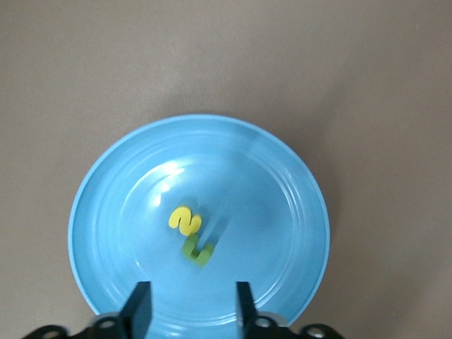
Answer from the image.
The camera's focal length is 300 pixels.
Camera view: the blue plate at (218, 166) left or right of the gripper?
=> right
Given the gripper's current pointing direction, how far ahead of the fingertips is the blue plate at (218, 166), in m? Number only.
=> 0.068
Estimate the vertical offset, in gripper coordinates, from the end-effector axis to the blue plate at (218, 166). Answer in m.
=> up: 0.071
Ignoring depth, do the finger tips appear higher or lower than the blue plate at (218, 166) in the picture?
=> lower
